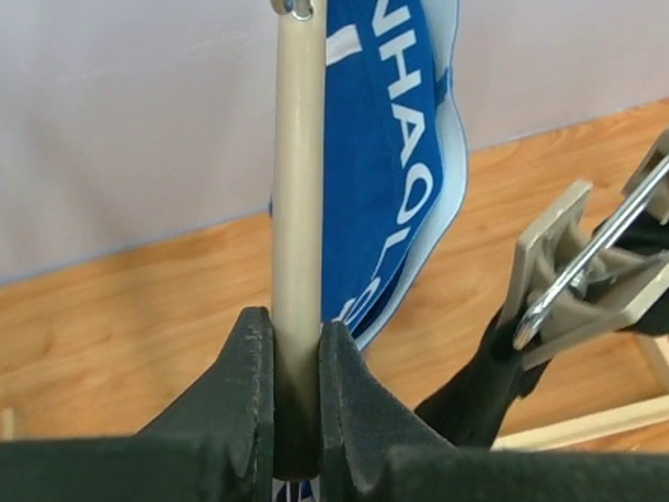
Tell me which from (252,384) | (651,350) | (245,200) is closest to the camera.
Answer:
(252,384)

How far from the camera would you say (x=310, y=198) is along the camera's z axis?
0.13 m

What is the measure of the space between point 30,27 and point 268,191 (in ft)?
0.95

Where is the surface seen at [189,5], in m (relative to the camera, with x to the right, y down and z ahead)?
(-0.108, -0.182, 0.477)

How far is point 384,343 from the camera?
62.7 centimetres

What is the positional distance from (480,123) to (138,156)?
365mm

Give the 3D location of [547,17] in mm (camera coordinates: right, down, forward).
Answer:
(199, -219, 615)

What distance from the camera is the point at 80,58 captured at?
1.575 feet

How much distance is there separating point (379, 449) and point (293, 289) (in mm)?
53

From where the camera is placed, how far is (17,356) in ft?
2.04

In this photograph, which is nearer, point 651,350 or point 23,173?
point 23,173

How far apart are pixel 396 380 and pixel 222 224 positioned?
0.819ft

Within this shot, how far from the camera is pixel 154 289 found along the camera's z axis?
2.164 ft

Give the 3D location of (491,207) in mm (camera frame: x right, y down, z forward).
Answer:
(168, -47, 711)

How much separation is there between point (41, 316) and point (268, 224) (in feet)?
0.82

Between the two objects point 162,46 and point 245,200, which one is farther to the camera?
point 245,200

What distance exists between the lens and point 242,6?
0.49 m

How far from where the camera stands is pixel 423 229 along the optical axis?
0.16 meters

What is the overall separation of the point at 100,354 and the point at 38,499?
24.91 inches

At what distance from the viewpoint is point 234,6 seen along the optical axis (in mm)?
491

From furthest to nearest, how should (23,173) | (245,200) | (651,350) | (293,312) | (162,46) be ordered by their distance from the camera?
1. (245,200)
2. (651,350)
3. (23,173)
4. (162,46)
5. (293,312)

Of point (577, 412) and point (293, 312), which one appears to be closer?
point (293, 312)

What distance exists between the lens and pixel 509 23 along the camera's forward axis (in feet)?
1.99
